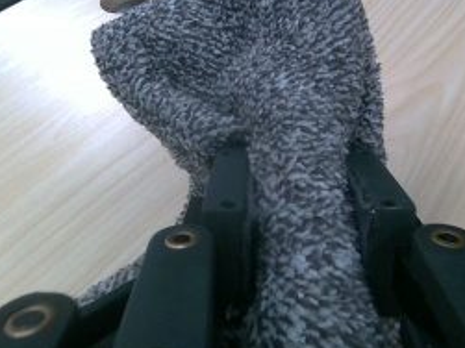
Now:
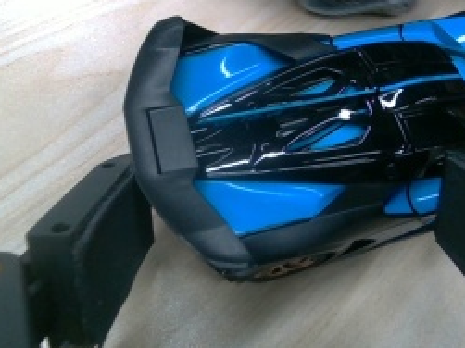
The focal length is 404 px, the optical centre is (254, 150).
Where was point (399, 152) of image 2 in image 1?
out of view
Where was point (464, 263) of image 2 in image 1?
on the gripper
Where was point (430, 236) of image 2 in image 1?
out of view
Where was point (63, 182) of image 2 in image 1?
out of view
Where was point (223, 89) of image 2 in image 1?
out of view
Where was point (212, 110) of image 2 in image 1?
out of view
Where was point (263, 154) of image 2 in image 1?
out of view
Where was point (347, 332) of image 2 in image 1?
out of view
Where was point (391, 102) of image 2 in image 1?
out of view
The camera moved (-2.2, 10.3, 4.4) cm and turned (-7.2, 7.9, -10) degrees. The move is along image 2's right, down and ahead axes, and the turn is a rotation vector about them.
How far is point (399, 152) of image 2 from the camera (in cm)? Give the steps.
Same point in image 1: out of view, so can't triangulate
Depth by eye: about 8.9 cm
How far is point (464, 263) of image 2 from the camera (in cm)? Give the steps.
Same point in image 1: it moves with the camera, so can't triangulate
Depth by eye: about 8.2 cm
